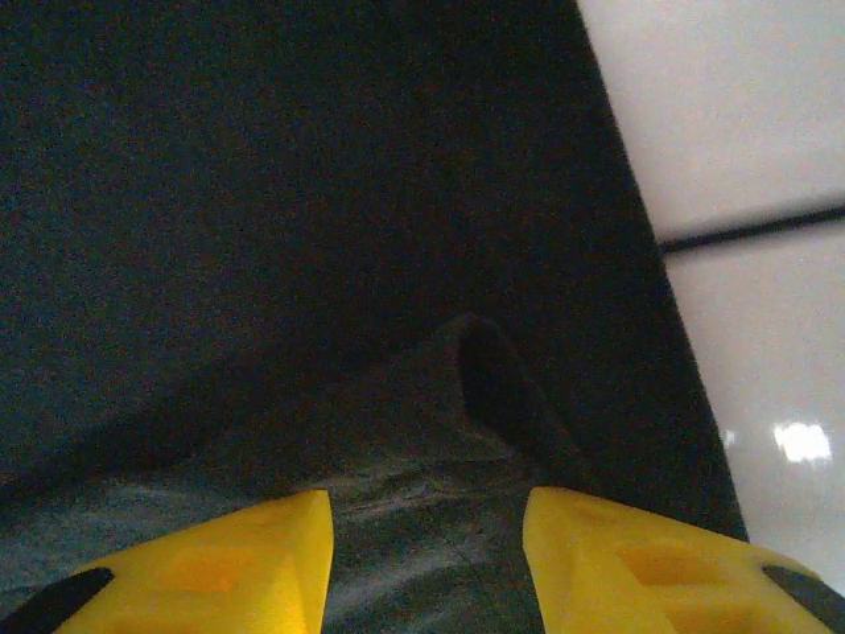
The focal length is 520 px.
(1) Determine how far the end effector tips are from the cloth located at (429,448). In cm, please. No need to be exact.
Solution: approximately 1 cm
